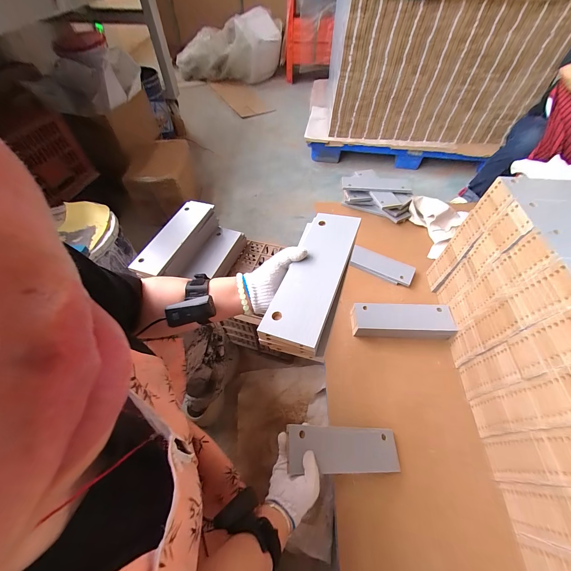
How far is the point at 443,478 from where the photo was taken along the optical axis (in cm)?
57.0

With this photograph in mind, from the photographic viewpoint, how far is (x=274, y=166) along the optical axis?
162.7cm

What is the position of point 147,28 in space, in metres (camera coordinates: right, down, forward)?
(-0.709, -1.318, 1.331)

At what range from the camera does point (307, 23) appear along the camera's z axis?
73.00 inches

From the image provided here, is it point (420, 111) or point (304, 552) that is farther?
point (420, 111)

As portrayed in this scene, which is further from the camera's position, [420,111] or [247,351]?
[420,111]

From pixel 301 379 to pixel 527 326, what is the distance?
577 mm

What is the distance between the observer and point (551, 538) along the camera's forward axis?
1.461ft

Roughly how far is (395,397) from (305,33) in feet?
8.502

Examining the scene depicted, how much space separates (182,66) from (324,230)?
2.618 m

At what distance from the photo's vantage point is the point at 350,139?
1.512m

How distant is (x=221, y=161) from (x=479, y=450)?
1.714 meters

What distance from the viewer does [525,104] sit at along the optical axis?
4.288ft

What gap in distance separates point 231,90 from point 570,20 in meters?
2.080

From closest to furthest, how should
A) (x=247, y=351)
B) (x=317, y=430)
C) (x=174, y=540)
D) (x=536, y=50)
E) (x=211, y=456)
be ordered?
(x=174, y=540) < (x=211, y=456) < (x=317, y=430) < (x=247, y=351) < (x=536, y=50)

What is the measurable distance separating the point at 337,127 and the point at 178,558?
176.3cm

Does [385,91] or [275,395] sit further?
[385,91]

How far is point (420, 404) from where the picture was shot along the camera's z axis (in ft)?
2.115

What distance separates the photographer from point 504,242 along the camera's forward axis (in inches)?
22.48

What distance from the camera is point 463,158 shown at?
4.774ft

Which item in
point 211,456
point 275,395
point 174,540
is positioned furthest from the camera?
point 275,395

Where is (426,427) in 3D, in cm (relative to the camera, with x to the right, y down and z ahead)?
(33.4, 33.7, 61.7)

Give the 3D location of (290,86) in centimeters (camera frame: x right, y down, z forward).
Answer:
(4.6, -170.7, 223.5)
